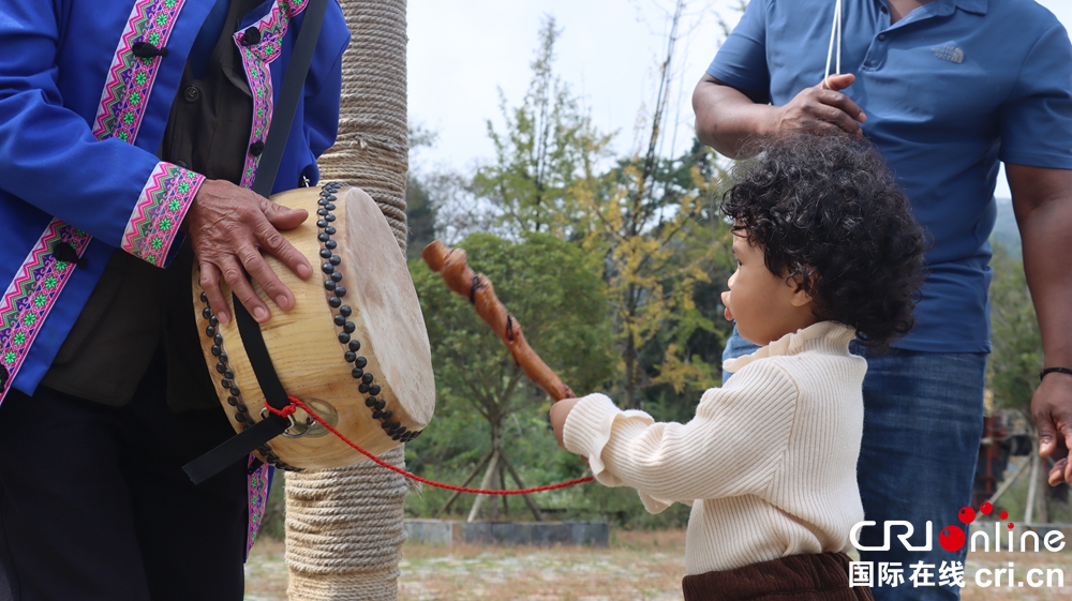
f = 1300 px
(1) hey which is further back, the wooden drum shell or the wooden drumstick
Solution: The wooden drumstick
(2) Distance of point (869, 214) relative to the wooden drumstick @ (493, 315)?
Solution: Approx. 46 centimeters
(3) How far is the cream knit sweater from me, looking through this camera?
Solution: Approx. 135 centimeters
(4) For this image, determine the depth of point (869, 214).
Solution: Approx. 143 centimeters
